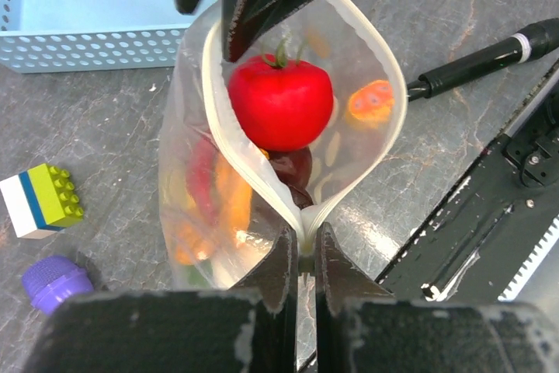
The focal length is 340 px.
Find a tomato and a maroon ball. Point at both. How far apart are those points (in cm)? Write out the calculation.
Tomato: pixel (280, 103), depth ≈ 22.3 cm
Maroon ball: pixel (293, 165), depth ≈ 24.5 cm
Difference across the image ≈ 4.1 cm
Depth difference = 24.5 − 22.3 = 2.2 cm
Distance = √(difference across the image² + depth difference²) = √(4.1² + 2.2²) = 4.7 cm
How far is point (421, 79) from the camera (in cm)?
41.6
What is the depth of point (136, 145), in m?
0.39
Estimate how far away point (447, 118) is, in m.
0.43
